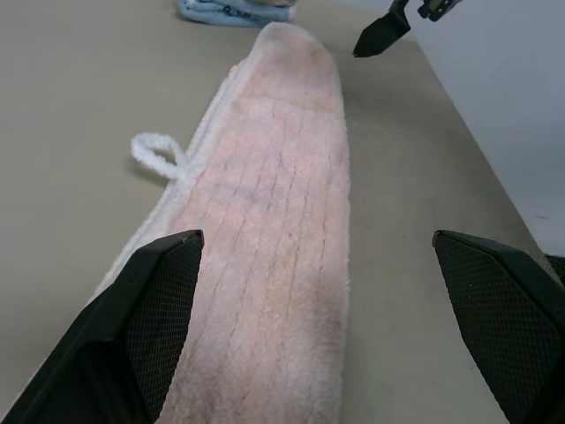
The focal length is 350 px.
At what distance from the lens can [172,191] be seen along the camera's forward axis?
0.206m

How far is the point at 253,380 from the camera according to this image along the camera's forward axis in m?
0.133

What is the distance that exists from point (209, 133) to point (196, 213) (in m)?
0.079

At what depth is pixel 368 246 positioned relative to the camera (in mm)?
203

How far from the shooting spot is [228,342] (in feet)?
0.469

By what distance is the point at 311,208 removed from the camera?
8.23 inches

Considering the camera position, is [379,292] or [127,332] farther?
[379,292]

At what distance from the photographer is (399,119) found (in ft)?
1.047

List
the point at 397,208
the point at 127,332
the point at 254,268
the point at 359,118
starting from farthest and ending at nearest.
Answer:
the point at 359,118 → the point at 397,208 → the point at 254,268 → the point at 127,332

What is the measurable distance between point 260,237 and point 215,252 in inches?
1.02

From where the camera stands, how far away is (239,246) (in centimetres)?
18.1

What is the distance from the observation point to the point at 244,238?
186 mm

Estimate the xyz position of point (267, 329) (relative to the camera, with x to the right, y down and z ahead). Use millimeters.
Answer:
(-6, 49, 150)

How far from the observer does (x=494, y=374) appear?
7.3 centimetres

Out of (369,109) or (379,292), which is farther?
(369,109)

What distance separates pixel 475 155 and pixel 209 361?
0.275 m

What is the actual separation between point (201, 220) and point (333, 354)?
96mm

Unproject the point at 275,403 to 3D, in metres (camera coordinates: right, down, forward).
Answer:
(-0.002, 0.070, 0.128)

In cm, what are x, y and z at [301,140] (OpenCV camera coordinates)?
(1.4, -5.4, 25.6)

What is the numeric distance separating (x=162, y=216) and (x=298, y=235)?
75mm

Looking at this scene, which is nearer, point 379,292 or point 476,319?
point 476,319

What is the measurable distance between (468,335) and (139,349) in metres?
0.075

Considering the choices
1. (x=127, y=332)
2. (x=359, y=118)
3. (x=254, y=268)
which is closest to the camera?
(x=127, y=332)
